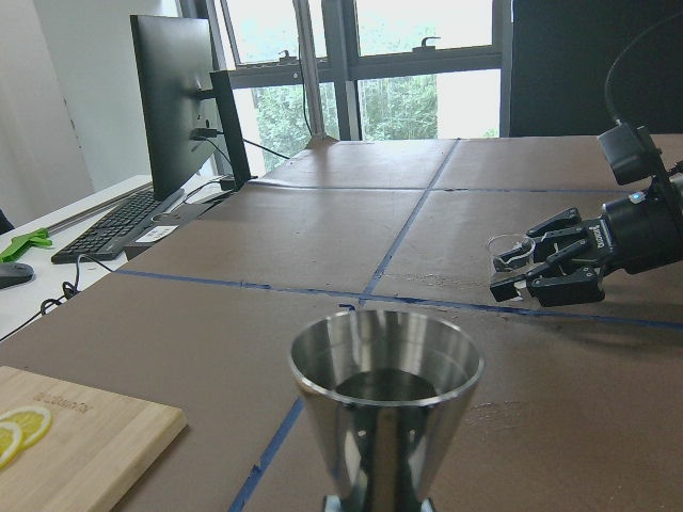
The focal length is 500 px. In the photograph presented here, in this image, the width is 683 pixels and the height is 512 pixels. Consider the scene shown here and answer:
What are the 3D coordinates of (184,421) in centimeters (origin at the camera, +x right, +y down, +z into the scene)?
(-13.7, 14.1, 43.0)

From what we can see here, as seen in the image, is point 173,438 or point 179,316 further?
point 179,316

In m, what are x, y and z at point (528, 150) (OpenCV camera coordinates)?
(0.415, -0.240, 1.104)

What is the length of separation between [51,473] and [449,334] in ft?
1.117

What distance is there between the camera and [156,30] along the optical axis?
2.838 ft

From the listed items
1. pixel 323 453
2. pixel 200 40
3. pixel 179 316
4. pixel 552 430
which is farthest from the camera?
pixel 200 40

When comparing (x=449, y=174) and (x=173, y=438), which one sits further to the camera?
(x=449, y=174)

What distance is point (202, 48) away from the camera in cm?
112.4

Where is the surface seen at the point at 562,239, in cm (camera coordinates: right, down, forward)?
(22.8, -2.0, 51.2)

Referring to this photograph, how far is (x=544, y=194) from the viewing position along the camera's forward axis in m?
0.850

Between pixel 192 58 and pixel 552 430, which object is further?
pixel 192 58

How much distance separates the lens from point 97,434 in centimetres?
41.0

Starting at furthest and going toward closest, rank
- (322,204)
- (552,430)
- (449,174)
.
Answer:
1. (449,174)
2. (322,204)
3. (552,430)

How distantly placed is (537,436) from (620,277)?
28.6cm

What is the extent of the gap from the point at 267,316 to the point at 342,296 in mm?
95

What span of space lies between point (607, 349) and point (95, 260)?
963 mm

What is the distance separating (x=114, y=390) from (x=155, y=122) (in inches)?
21.46

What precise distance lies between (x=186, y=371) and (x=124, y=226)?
77.6cm

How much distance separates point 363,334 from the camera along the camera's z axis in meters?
0.222

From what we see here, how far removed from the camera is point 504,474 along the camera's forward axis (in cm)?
35.7

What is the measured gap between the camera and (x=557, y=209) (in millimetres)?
786

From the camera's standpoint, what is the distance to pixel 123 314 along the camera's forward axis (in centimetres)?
62.7

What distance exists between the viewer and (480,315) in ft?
1.775
